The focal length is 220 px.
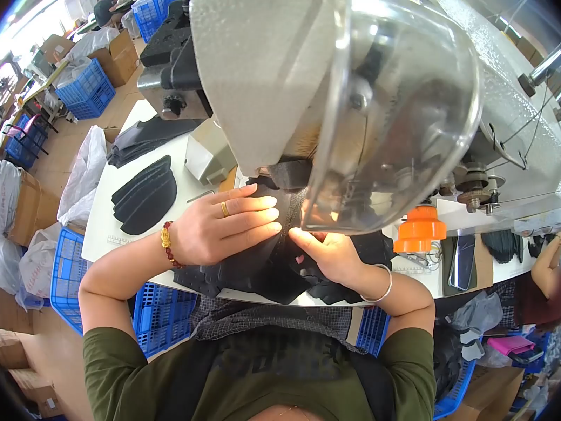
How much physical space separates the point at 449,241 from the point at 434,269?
0.285ft

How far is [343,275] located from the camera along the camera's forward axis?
253mm

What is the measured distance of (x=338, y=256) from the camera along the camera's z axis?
245 mm

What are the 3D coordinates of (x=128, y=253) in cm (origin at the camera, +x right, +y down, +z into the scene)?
(-20.7, 5.9, 23.5)

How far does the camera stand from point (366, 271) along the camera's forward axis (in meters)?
0.268

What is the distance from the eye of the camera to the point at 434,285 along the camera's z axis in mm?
401

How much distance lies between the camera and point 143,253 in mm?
237

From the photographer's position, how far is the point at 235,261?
0.246 m

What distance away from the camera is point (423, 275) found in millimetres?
413

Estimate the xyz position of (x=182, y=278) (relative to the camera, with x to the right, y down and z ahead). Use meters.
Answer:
(-0.200, 0.141, 0.395)

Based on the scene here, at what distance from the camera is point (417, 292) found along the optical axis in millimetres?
309

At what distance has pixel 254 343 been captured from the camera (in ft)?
0.843

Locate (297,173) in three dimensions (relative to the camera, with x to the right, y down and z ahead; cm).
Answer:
(0.9, -2.0, 11.7)
